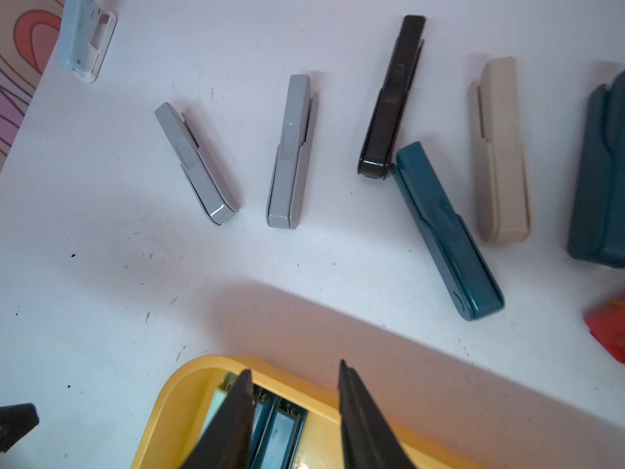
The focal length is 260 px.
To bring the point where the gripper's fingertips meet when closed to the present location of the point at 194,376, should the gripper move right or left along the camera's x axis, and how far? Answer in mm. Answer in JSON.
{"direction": "left", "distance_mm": 95}

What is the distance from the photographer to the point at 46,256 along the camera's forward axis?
0.322m

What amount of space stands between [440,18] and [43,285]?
1.800 ft

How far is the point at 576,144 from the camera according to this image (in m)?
0.242

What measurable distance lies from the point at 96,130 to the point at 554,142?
526 millimetres

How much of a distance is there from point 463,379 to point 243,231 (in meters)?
0.239

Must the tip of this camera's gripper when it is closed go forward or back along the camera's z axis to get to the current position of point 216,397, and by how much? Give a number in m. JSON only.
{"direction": "forward", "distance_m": 0.126}

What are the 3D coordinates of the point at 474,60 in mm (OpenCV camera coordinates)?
(164, -165, 274)

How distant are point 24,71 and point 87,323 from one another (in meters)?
0.414

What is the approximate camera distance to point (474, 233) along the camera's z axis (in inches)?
9.53

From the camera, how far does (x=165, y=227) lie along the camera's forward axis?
0.298m

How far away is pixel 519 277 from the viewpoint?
0.232 meters

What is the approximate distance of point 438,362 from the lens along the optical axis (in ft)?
0.757

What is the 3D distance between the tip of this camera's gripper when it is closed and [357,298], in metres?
0.161

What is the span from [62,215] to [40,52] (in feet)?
1.003

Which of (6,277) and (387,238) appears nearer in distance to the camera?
(387,238)

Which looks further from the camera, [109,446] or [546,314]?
[109,446]

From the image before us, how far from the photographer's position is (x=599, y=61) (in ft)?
0.831

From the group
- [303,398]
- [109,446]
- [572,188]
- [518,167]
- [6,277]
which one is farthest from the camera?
[6,277]

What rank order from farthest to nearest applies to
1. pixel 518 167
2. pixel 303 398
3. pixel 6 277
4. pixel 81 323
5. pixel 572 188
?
1. pixel 6 277
2. pixel 81 323
3. pixel 572 188
4. pixel 518 167
5. pixel 303 398

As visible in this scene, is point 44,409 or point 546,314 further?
point 44,409

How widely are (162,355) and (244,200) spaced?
0.578 ft

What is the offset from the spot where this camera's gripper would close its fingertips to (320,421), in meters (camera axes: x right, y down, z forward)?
(0.005, 0.104, 0.140)

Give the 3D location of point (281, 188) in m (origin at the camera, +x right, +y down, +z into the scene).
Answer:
(-0.031, -0.041, 0.249)

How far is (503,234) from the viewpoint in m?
0.212

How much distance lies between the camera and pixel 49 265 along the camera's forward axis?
1.044 ft

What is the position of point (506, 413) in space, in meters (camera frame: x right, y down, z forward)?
(0.155, 0.134, 0.217)
